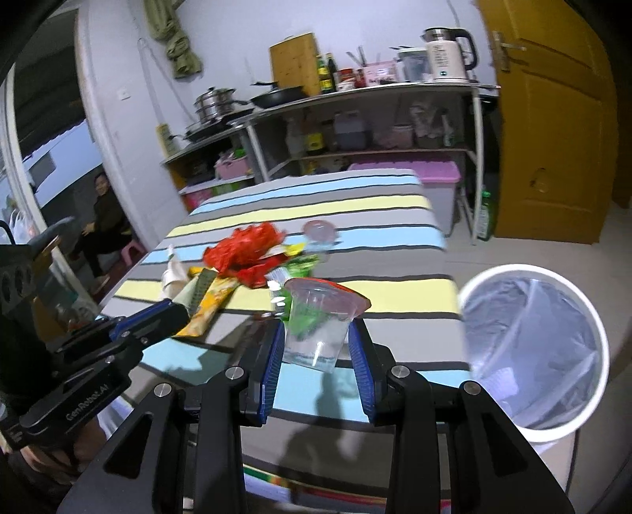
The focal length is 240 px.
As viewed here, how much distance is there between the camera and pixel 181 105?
127.1 cm

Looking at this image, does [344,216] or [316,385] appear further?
[344,216]

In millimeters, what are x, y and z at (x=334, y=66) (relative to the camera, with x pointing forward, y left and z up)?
(988, -111, 1081)

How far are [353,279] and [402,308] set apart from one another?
0.219 ft

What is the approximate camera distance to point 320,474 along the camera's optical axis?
0.117 meters

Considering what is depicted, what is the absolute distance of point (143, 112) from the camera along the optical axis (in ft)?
3.283

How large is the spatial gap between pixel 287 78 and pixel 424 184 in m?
0.977

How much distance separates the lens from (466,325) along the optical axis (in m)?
0.288

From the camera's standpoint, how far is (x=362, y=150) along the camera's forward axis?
1.154 m

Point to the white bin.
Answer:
(534, 356)

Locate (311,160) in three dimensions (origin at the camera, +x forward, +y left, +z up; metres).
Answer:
(1.356, 0.020, 0.624)

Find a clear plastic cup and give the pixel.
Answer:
(320, 320)

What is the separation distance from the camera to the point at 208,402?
0.061m

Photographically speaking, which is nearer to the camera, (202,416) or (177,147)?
(202,416)

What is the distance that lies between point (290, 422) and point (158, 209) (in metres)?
1.600

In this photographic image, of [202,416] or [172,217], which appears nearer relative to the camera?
[202,416]

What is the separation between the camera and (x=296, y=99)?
40.23 inches

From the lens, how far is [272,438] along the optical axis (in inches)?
5.71

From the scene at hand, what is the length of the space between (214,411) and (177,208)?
66.77 inches
